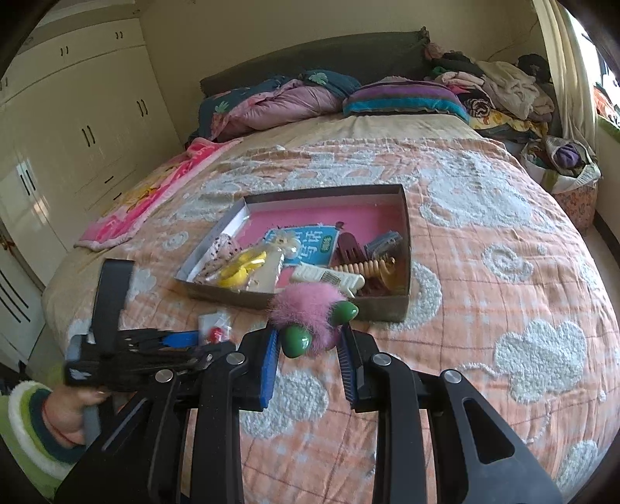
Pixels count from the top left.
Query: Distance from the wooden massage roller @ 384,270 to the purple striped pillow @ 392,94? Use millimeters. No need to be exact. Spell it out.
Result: One thousand sixty-eight millimetres
